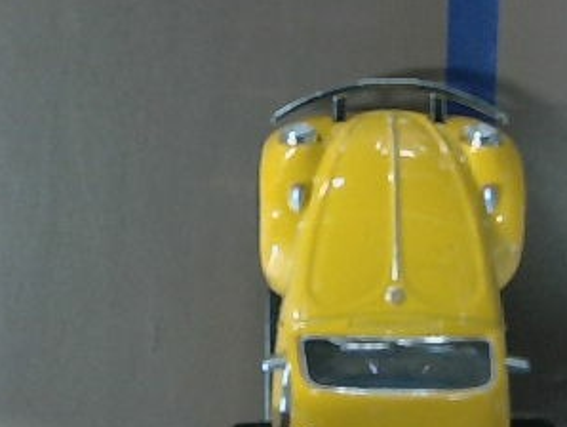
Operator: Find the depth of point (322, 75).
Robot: approximately 174 mm
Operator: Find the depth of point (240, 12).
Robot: approximately 173 mm
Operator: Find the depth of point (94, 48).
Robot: approximately 176 mm
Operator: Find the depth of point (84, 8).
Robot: approximately 175 mm
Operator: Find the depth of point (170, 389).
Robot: approximately 182 mm
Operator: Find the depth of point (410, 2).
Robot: approximately 171 mm
